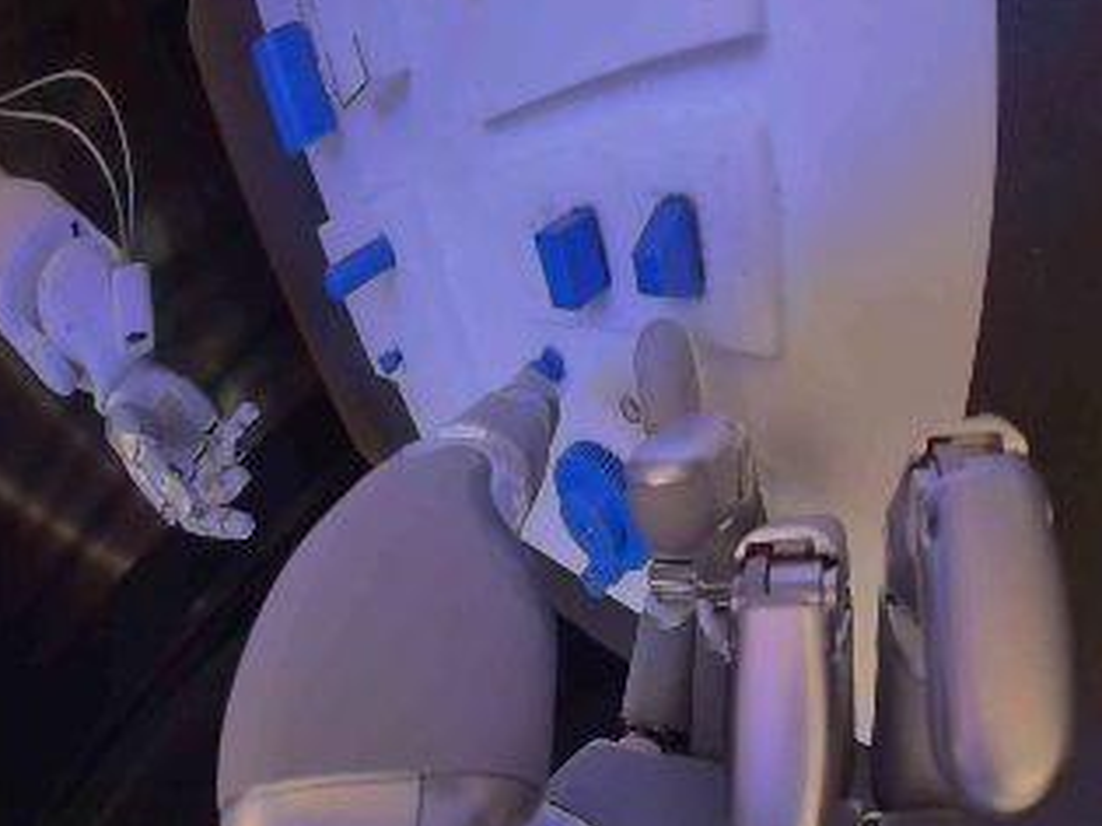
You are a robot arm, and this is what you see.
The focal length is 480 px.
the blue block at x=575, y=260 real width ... 0.020 meters.
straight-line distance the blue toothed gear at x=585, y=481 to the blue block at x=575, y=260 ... 0.095 meters.
